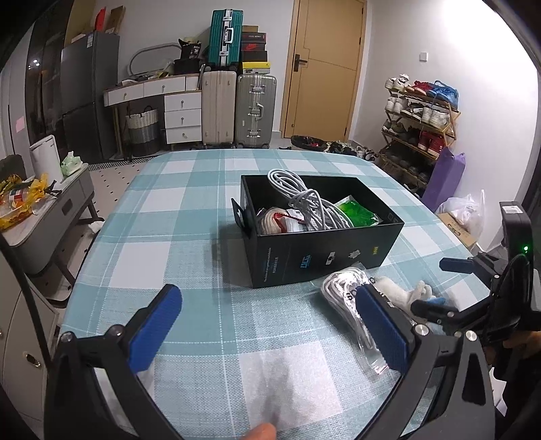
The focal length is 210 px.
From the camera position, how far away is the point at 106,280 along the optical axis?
0.183 metres

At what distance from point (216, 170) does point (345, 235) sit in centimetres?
33.4

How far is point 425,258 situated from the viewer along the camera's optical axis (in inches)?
10.65

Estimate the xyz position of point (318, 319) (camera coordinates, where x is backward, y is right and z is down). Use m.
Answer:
(-0.187, 0.049, 0.093)

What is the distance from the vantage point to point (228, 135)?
1.758 meters

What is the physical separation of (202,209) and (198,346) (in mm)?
213

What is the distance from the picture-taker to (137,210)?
296mm

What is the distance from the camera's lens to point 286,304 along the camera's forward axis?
0.653 ft

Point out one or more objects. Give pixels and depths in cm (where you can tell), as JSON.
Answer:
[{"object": "white cable", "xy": [304, 200]}, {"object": "checked tablecloth", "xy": [189, 271], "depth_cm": 21.8}, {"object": "white plush toy", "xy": [399, 291], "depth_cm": 18.8}, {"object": "green packet", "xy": [358, 213], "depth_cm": 26.0}]

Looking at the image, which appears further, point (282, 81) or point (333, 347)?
point (282, 81)

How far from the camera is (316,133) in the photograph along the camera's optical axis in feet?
7.746

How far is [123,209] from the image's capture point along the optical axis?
29.4cm

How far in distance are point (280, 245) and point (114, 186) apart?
5.237ft

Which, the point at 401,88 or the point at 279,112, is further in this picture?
the point at 279,112

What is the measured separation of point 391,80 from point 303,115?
3.788 feet

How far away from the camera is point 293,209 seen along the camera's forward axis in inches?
11.60

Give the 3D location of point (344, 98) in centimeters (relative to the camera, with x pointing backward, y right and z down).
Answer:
(-209.0, 92.0, -155.2)

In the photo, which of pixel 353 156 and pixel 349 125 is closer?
pixel 353 156
